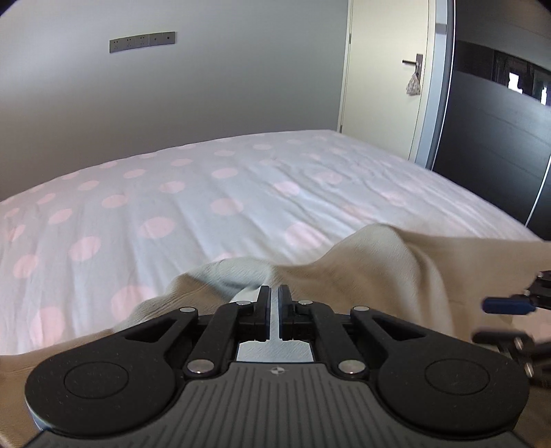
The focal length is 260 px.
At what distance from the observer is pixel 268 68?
1654 mm

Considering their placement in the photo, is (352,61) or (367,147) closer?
(367,147)

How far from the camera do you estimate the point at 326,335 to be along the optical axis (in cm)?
7.9

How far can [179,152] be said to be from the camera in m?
0.833

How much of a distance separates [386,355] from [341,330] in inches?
0.77

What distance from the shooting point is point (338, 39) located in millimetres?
1773

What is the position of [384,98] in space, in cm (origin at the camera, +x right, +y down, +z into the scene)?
(88.5, -110.4, 178.7)

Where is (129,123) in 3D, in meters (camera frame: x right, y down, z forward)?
(-0.945, -0.690, 1.340)

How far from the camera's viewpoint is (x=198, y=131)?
5.359 feet

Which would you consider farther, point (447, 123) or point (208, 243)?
point (447, 123)

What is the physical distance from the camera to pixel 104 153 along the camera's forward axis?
4.361ft

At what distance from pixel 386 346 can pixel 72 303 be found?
0.407m

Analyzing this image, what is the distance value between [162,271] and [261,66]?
1.792m

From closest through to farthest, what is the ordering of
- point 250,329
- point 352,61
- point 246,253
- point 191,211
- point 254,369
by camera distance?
point 254,369 < point 250,329 < point 246,253 < point 191,211 < point 352,61

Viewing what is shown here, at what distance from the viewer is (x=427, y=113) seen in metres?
1.516

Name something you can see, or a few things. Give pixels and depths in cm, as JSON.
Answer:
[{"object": "door", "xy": [382, 79], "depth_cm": 172.6}]

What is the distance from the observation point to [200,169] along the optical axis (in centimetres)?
69.7

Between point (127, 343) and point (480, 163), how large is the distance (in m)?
1.994
